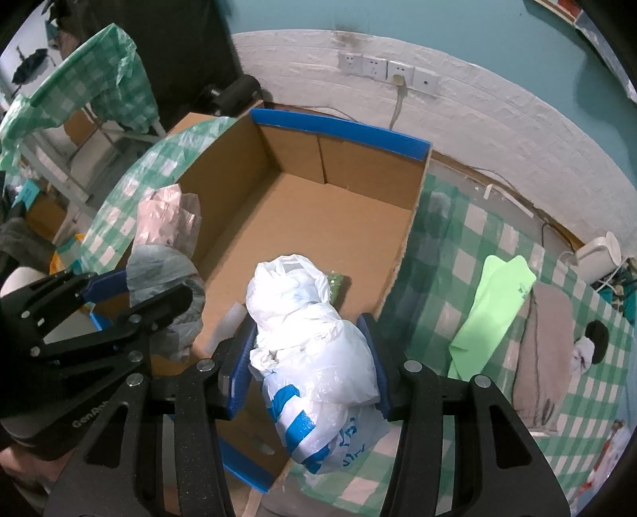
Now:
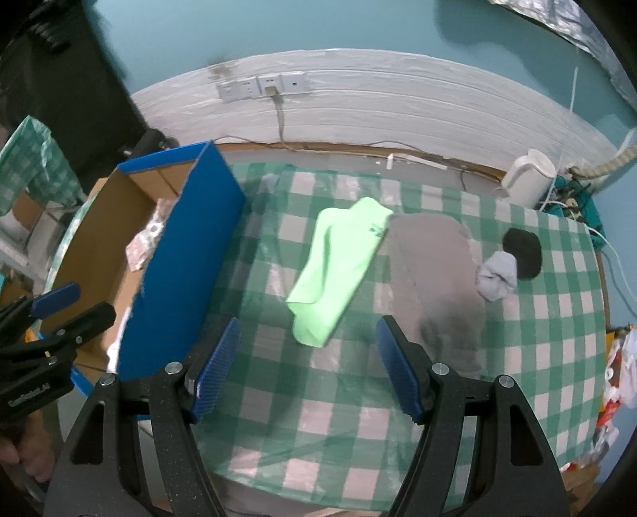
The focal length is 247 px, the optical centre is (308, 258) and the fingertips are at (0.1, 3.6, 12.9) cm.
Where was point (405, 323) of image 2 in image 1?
[525, 384]
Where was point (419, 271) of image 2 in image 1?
[543, 342]
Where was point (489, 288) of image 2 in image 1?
[573, 366]
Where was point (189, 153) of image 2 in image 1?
[387, 139]
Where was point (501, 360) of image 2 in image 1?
[556, 423]
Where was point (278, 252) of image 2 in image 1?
[451, 290]
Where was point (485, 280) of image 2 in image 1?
[573, 359]
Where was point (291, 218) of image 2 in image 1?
[463, 255]
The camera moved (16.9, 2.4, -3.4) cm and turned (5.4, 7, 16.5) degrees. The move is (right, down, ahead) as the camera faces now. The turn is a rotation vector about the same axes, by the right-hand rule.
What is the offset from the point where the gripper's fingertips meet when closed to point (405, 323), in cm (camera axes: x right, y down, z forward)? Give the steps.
Same point in image 1: (525, 384)
Lens distortion: too large to triangulate
Depth ≈ 22.6 cm
Right of the camera ≈ 9.6 cm
Down from the camera ≈ 6.5 cm
Offset = (right, down, depth) - fingertips = (9.6, 6.5, 22.6) - (0.1, 3.6, 12.9) = (9.5, 2.9, 9.7) cm
Between the fingers? no
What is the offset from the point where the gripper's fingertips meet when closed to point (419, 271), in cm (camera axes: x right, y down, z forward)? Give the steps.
Same point in image 1: (543, 342)
Lens distortion: too large to triangulate
Depth ≈ 24.6 cm
Right of the camera ≈ 12.0 cm
Down from the camera ≈ 1.5 cm
Offset = (right, down, depth) - fingertips = (12.0, 1.5, 24.6) - (0.1, 3.6, 12.9) = (11.9, -2.1, 11.7) cm
Between the fingers? no
